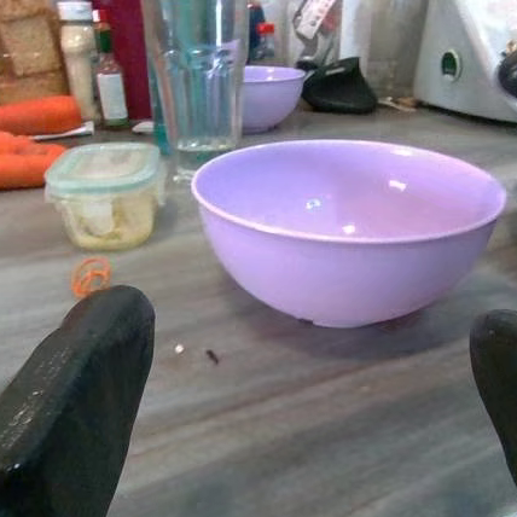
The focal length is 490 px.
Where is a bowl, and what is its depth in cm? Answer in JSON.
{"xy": [344, 256], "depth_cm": 17.2}
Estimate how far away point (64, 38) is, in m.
0.544
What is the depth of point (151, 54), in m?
0.369
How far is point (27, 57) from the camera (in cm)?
53.6
